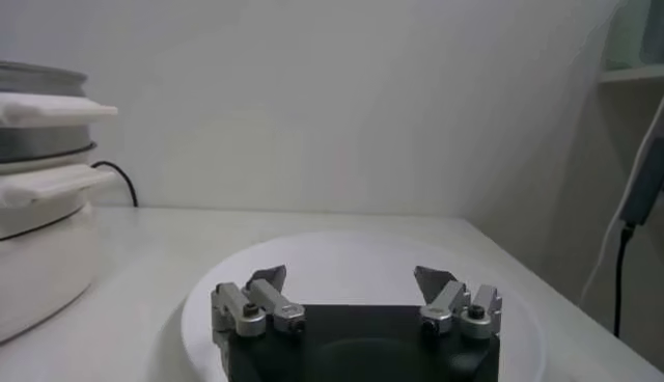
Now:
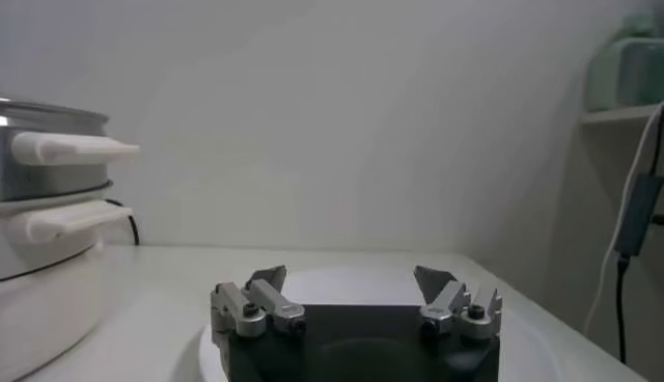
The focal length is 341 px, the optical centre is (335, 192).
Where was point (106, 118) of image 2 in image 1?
[84, 77]
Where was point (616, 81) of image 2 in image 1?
[643, 35]
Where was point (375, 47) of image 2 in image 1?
out of view
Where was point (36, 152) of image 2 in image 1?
[0, 113]
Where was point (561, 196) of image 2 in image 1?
[569, 162]
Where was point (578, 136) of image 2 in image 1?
[593, 97]
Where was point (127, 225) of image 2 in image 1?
[122, 186]
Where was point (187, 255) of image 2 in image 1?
[184, 218]
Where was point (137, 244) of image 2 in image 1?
[134, 205]
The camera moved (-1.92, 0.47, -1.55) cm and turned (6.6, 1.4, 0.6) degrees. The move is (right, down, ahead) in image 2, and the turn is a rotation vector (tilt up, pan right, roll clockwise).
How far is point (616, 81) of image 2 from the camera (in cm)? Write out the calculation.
Same point in image 1: (643, 35)
Lens distortion: small
Corrected for the turn = (643, 35) rotated by (-6.6, -1.4, -0.6) degrees = (614, 80)
Shift in x = 614 - 616 = -2 px, too small to triangulate
Depth ≈ 62.0 cm
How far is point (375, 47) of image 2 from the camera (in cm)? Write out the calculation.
Same point in image 1: out of view, so can't triangulate
Depth ≈ 61.8 cm
